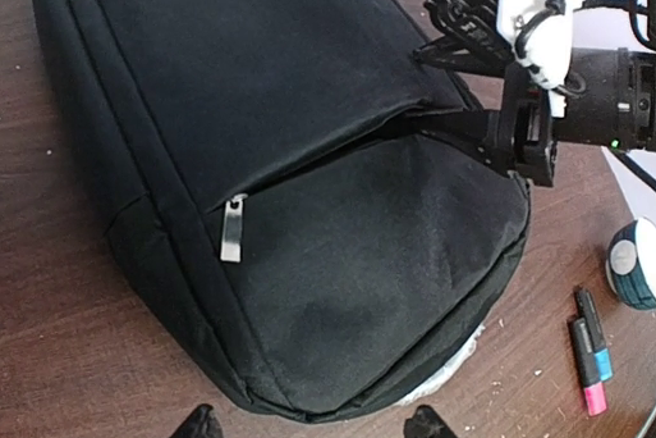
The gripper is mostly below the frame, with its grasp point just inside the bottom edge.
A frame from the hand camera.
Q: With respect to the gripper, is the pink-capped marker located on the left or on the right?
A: right
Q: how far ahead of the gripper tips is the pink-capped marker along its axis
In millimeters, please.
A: 221
